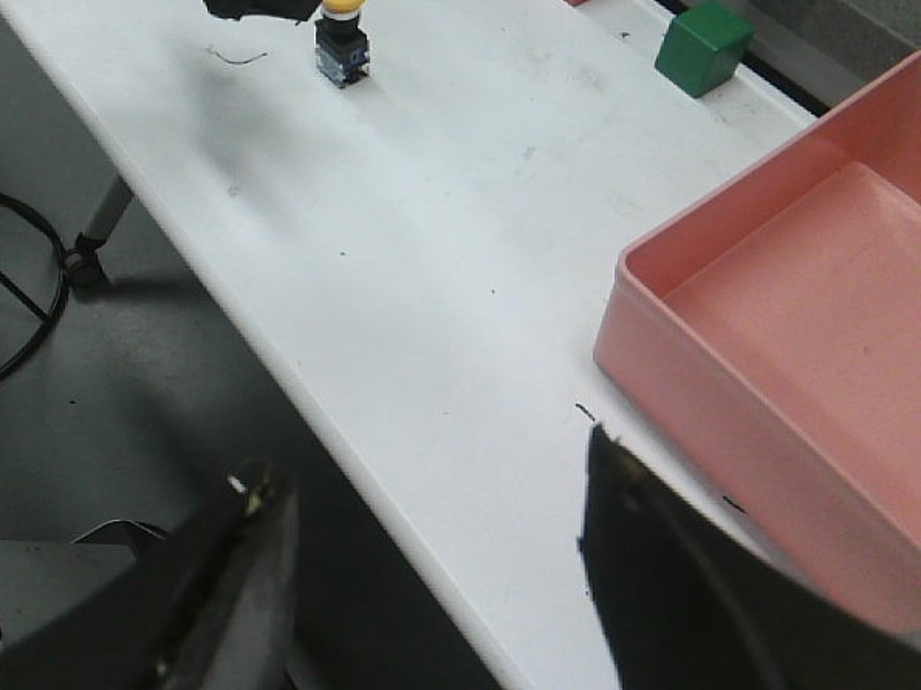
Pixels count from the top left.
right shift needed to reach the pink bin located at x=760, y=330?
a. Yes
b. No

a. Yes

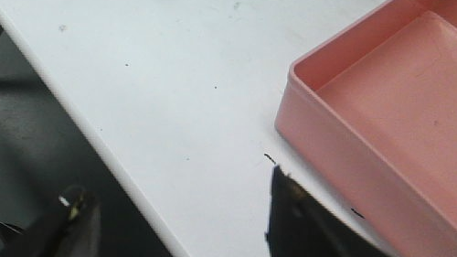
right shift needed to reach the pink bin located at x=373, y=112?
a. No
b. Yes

b. Yes

